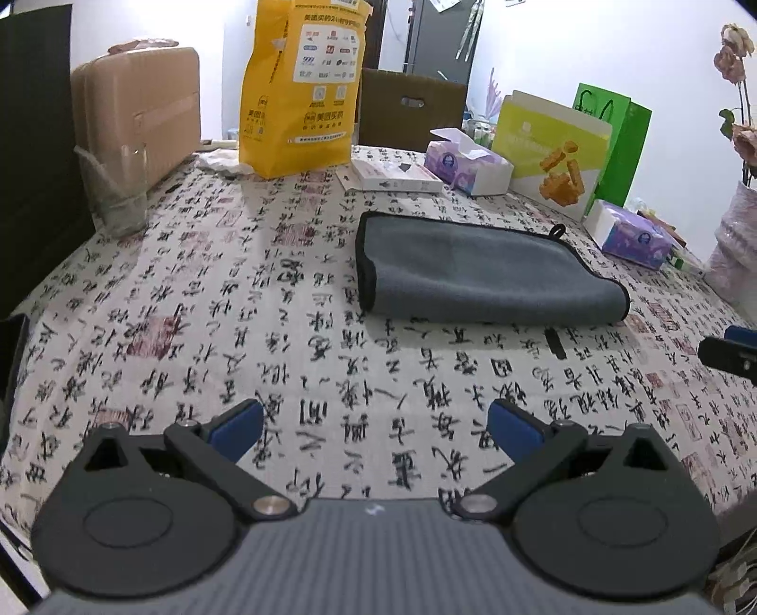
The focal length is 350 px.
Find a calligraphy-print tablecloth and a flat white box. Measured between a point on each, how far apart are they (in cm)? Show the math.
Calligraphy-print tablecloth: at (237, 303), depth ≈ 28.3 cm
Flat white box: at (395, 175), depth ≈ 50.1 cm
Difference in the image plane ≈ 24.7 cm
Depth difference = 50.1 − 28.3 = 21.8 cm
Distance = √(difference in the image plane² + depth difference²) = √(24.7² + 21.8²) = 32.9 cm
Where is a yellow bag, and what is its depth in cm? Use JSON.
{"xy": [303, 85], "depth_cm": 41.4}
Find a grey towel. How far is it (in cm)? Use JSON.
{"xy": [478, 272], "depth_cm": 33.9}
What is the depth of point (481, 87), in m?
2.201
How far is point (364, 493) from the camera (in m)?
0.179
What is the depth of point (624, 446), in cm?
6.9
